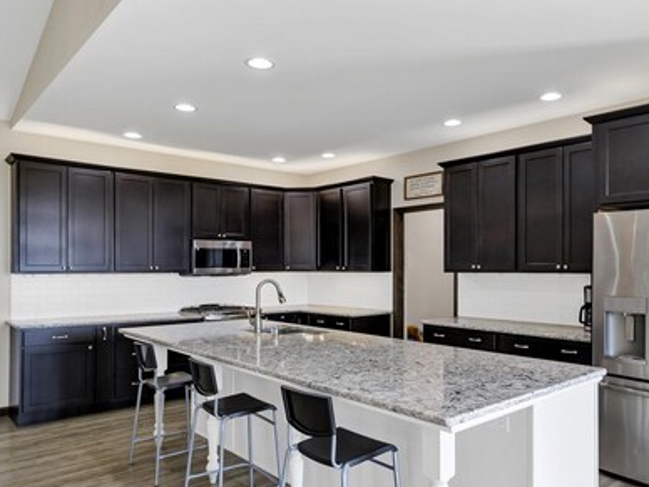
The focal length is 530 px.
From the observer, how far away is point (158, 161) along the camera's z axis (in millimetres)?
6126

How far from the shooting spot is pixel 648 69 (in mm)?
3437

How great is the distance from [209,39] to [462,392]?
2.31 meters

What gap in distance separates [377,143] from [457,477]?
390cm

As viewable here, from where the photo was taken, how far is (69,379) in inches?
191

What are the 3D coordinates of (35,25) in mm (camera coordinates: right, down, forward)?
(-2113, -1591, 4018)

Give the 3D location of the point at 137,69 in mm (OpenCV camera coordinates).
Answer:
(-1197, -1116, 3489)

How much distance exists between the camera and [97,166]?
5300 mm

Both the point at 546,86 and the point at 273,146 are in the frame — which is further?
the point at 273,146

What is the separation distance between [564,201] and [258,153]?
11.0ft

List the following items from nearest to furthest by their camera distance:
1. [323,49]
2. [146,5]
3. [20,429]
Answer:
1. [146,5]
2. [323,49]
3. [20,429]

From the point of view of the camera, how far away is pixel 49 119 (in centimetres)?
478

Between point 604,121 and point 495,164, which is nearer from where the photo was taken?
point 604,121

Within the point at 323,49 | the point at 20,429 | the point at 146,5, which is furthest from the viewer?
the point at 20,429

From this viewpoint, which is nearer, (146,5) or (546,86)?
(146,5)

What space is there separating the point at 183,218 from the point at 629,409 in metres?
4.58

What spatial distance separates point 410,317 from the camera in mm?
6407

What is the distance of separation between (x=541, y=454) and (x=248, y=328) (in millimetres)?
2498

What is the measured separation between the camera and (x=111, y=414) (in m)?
5.03

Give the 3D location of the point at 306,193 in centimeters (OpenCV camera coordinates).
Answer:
(-22, -64, 682)

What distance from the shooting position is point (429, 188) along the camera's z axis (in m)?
5.78

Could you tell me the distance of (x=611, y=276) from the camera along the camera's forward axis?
340cm

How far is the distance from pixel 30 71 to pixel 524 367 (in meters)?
4.38
